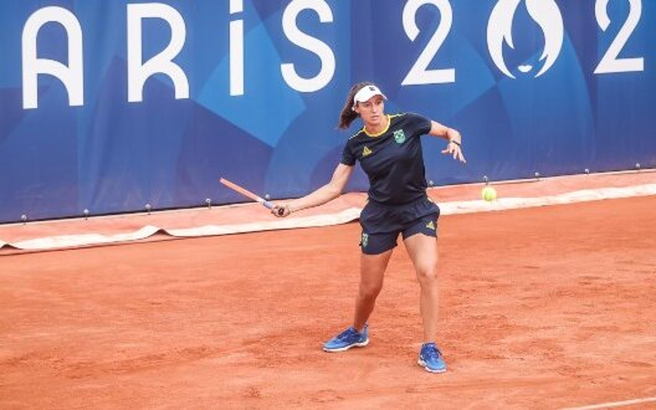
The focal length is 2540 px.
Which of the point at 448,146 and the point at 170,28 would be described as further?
the point at 170,28

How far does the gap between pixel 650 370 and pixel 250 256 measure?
962cm

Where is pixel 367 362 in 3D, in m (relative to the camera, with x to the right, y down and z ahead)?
(0.27, 1.07, 17.21)

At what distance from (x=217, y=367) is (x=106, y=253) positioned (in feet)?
30.8

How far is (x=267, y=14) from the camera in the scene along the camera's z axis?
2926 centimetres

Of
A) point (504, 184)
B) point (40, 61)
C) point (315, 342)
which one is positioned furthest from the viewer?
point (504, 184)

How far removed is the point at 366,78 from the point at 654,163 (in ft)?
18.3

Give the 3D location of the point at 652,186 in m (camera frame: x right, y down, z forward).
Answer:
(4.21, -0.23, 32.96)

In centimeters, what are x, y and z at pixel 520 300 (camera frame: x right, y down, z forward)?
(158, 78, 2081)

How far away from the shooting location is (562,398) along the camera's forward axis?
49.9 ft

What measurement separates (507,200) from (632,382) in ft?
50.3

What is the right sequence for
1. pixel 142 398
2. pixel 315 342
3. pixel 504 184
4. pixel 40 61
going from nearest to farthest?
pixel 142 398, pixel 315 342, pixel 40 61, pixel 504 184

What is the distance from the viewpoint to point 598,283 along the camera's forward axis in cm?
2205

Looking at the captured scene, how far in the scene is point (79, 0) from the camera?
27.3 meters

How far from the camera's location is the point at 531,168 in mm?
32623

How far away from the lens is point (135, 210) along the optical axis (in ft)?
92.9

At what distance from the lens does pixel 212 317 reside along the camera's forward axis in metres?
20.2

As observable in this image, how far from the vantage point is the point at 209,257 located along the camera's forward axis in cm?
2555

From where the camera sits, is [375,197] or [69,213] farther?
[69,213]

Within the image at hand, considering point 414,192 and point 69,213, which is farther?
point 69,213

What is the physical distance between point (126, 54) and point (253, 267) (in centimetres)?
438

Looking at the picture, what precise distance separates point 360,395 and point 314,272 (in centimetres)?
818

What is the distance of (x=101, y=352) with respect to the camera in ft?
59.2
